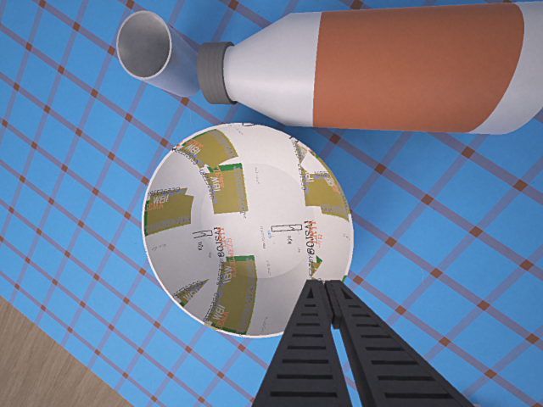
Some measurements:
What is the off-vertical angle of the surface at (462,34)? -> About 77 degrees.
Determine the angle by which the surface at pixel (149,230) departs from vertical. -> About 7 degrees.
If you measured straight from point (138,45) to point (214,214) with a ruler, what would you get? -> About 11 cm.
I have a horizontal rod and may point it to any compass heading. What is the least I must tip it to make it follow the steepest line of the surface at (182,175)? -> About 61 degrees.
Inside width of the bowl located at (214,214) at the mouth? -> About 12 cm.
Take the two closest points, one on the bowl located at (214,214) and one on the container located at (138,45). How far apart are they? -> About 3 cm.
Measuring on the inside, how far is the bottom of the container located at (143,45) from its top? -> About 3 cm.
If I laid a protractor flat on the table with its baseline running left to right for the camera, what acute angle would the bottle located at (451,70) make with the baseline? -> About 4 degrees.
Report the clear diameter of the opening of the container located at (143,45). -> About 3 cm.
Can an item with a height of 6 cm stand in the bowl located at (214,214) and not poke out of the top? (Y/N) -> N.
